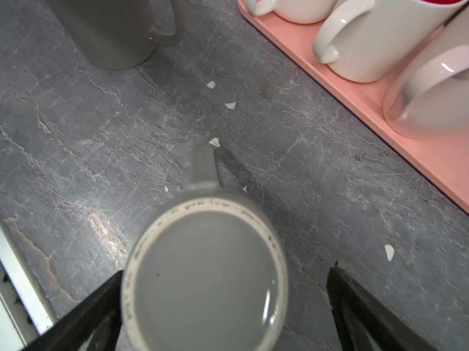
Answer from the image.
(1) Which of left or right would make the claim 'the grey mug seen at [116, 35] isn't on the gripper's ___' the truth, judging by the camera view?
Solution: right
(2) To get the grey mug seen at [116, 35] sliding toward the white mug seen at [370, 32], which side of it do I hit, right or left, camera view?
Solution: left
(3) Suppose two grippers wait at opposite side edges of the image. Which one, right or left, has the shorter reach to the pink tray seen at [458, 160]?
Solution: right
